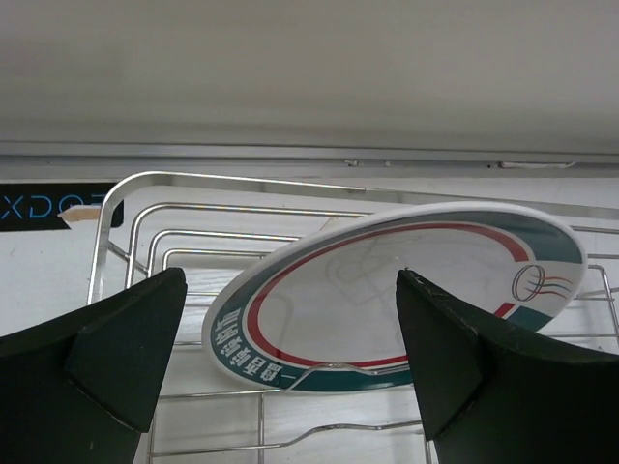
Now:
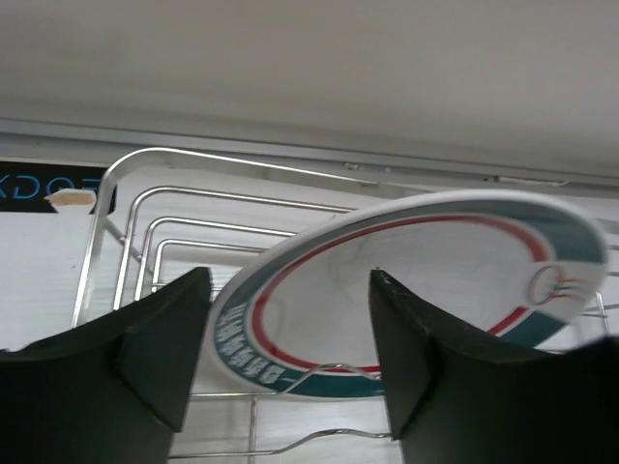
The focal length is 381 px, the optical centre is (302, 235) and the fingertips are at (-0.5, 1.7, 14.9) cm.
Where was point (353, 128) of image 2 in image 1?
[351, 125]
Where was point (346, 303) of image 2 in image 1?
[347, 303]
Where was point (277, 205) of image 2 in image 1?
[276, 213]
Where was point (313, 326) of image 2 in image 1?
[312, 329]
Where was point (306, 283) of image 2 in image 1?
[304, 287]
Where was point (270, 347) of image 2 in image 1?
[268, 347]
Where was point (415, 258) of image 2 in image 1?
[410, 260]
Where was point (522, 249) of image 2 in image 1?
[505, 252]
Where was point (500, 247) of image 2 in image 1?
[485, 250]
